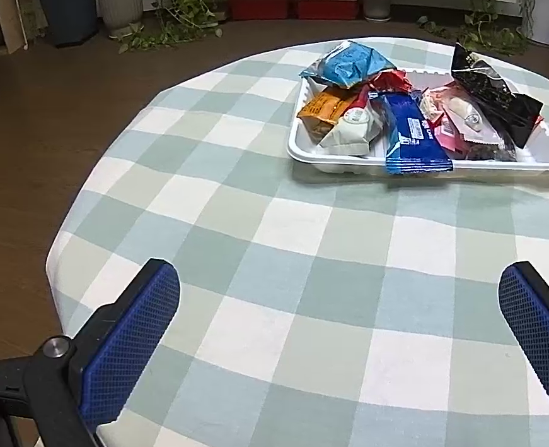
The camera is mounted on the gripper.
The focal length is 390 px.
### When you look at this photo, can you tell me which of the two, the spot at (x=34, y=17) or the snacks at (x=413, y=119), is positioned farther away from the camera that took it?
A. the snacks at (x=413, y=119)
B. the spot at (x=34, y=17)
B.

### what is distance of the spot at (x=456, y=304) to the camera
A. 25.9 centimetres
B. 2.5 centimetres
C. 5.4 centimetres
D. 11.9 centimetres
A.

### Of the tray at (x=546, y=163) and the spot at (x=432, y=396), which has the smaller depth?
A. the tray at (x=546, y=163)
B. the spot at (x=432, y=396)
B.

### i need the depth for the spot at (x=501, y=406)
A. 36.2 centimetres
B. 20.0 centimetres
B.

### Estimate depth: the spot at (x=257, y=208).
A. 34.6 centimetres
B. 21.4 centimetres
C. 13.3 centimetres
A.

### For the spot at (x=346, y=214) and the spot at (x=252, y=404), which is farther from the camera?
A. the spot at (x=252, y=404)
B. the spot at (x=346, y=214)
B.

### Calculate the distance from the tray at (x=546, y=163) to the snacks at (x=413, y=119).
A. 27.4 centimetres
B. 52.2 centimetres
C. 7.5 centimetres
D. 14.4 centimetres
D.

